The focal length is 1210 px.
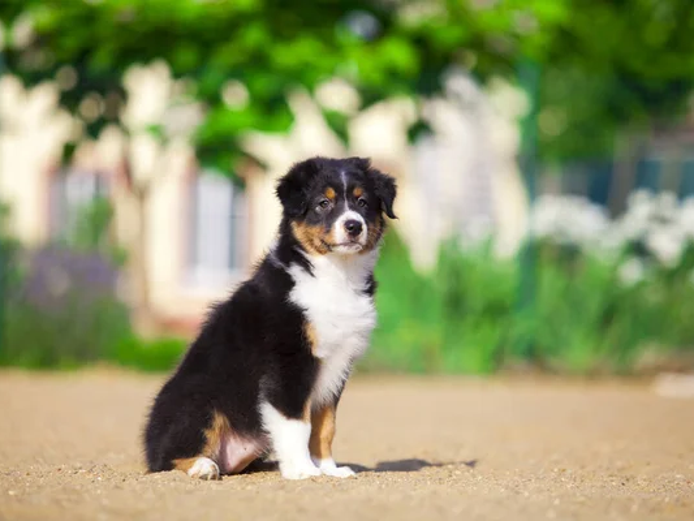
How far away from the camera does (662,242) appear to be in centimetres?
1318

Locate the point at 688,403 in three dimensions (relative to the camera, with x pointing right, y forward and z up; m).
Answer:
(3.11, 11.05, -1.30)

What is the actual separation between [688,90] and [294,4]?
5.28 metres

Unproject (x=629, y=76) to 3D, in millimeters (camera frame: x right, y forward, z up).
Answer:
(3514, 15076, 2291)

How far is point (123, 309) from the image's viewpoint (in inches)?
526

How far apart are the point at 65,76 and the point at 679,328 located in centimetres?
727

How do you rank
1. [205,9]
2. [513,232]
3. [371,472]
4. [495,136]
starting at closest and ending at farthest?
[371,472], [205,9], [513,232], [495,136]

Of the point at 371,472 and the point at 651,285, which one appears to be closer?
the point at 371,472

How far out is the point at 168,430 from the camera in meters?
5.71

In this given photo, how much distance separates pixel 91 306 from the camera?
43.4 feet

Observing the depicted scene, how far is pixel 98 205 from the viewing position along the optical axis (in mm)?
13994

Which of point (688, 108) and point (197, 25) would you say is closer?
point (197, 25)

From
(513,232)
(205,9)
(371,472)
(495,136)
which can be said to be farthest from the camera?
(495,136)

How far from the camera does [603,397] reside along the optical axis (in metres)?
11.4

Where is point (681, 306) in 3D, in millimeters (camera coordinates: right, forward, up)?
(3609, 13076, -499)

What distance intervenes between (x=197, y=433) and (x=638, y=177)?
32.1ft

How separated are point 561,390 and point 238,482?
704 centimetres

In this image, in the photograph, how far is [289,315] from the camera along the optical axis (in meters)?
5.68

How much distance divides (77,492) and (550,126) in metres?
15.3

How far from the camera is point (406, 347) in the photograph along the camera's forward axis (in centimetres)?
1266

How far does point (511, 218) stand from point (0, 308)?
28.8 ft

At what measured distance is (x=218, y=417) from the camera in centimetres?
564
